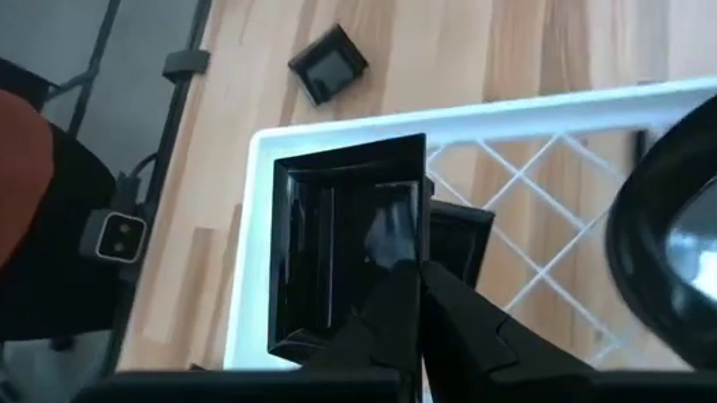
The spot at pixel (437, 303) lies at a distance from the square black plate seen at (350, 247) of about 60 millimetres.
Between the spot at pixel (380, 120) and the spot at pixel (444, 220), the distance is 65 millimetres.
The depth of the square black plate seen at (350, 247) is 138 millimetres.
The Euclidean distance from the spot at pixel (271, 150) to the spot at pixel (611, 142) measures 240 millimetres.
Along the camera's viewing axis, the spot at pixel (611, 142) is 309 millimetres out.
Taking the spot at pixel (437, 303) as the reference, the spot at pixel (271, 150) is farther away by 157 millimetres.
